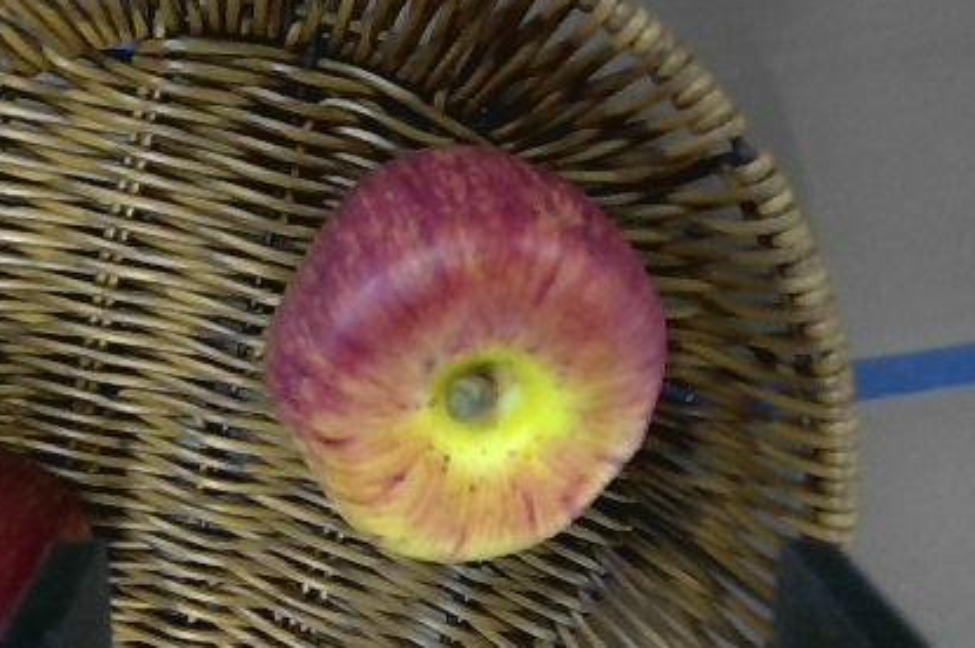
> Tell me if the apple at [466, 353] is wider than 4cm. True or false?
true
